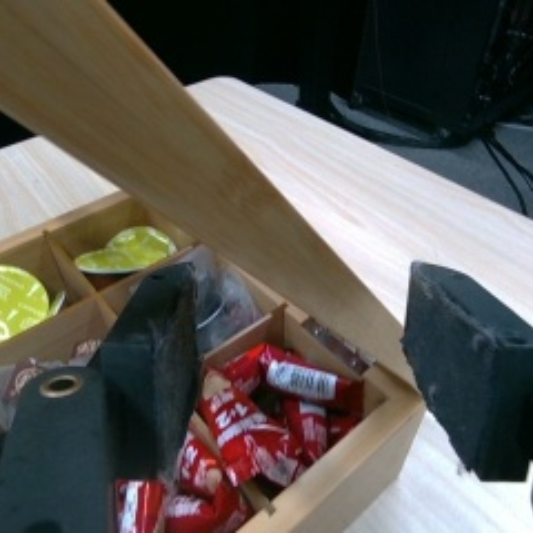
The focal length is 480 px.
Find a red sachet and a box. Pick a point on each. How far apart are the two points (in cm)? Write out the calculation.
Red sachet: pixel (260, 449), depth ≈ 17.1 cm
Box: pixel (323, 500), depth ≈ 17.5 cm
Gap in the image plane ≈ 3.1 cm
Depth gap = 17.5 − 17.1 = 0.4 cm
Distance = √(gap in the image plane² + depth gap²) = √(3.1² + 0.4²) = 3.1 cm
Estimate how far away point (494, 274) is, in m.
0.363
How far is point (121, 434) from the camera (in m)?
0.071
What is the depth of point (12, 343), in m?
0.228
